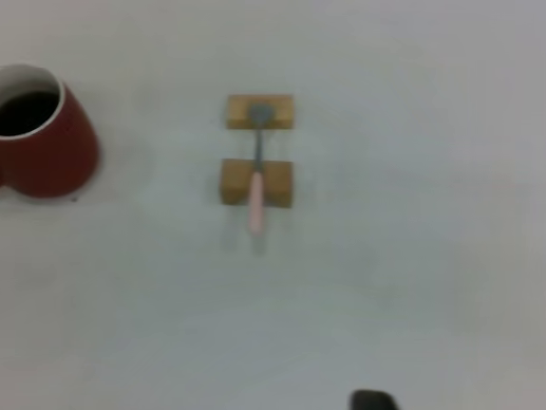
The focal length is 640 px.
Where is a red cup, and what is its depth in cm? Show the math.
Pixel: (49, 161)
Edges: (20, 64), (22, 193)
Span in the image = √((22 − 20)² + (193 − 64)²) = 129 px
Real span ≈ 10.7 cm
Depth = focal length × real span / span in the image = 640 × 10.7 / 129 = 53.1 cm
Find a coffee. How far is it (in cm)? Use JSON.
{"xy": [25, 111], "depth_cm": 55.6}
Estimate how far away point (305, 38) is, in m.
0.63
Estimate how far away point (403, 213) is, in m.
0.54
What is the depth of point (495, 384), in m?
0.47
